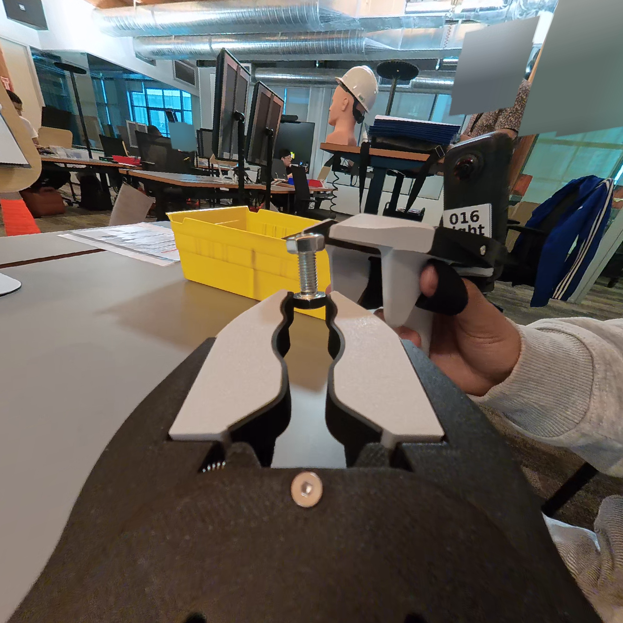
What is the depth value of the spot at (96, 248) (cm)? 50.7 cm.
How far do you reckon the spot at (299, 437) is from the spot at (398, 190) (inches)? 104.1 in.
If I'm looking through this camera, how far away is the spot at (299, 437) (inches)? 8.0 in.
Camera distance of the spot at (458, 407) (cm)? 7.0 cm.
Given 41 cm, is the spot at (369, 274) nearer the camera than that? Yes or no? Yes.
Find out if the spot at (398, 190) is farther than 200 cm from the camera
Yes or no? Yes.
